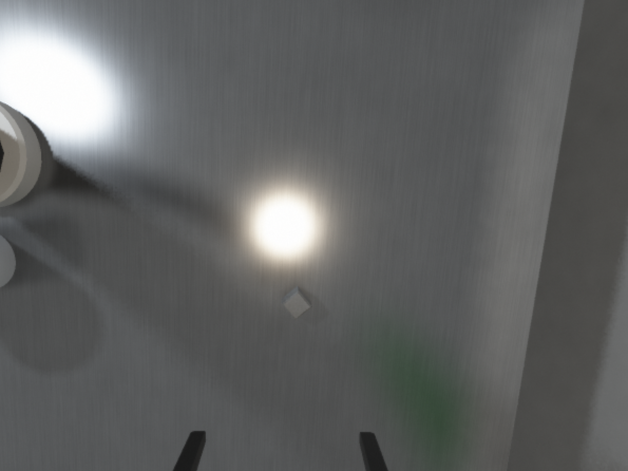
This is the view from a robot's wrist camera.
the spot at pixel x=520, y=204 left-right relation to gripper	Right.
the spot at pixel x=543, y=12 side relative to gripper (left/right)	Right.
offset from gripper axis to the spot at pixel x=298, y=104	0 inches to the right; 7 inches up.
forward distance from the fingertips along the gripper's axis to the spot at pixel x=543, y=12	8 inches.
